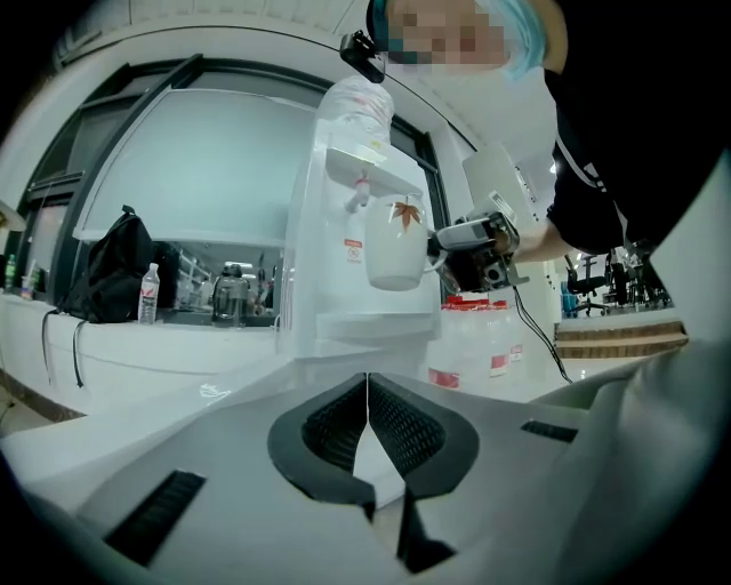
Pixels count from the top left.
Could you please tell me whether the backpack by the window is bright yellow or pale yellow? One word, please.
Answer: Black
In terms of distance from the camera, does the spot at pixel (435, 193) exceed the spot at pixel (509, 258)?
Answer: yes
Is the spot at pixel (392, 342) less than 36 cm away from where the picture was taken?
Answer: yes
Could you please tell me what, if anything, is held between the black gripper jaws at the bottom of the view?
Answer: Nothing is held between those jaws; their tips are closed together.
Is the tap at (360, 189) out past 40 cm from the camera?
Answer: no
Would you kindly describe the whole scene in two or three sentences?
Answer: A person wearing a face mask and dark clothing leans in beside a white water dispenser, where a white mug with a leaf design is held near the tap by a handheld device. A backpack, a water bottle and a dark flask stand on a ledge by the window, and large plastic containers with red caps are to the right of the dispenser.
